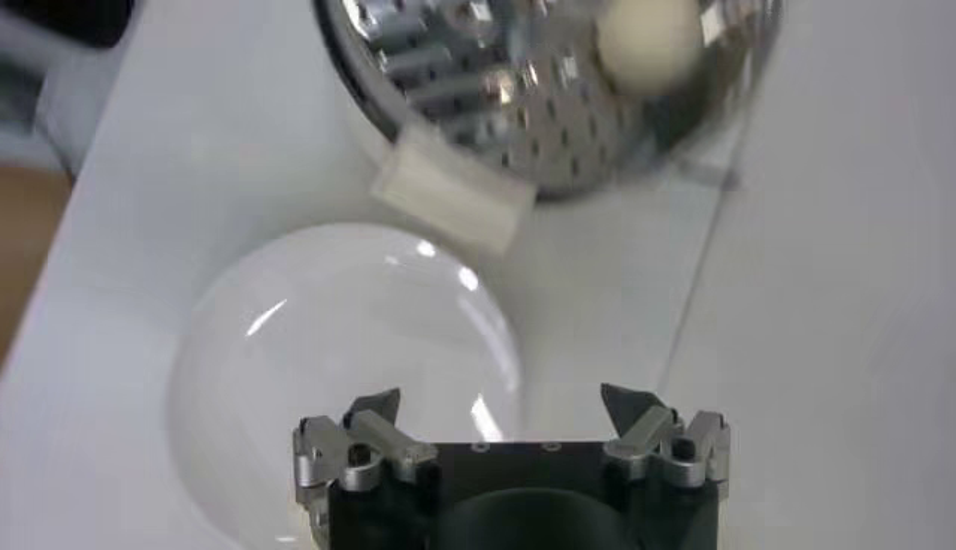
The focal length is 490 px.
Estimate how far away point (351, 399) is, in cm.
46.1
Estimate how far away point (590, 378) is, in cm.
53.0
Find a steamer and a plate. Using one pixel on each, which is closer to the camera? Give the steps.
Steamer: at (478, 88), depth ≈ 33.6 cm
Plate: at (299, 359), depth ≈ 44.6 cm
Depths: 33.6 < 44.6
Closer: steamer
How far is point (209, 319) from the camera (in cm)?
41.2
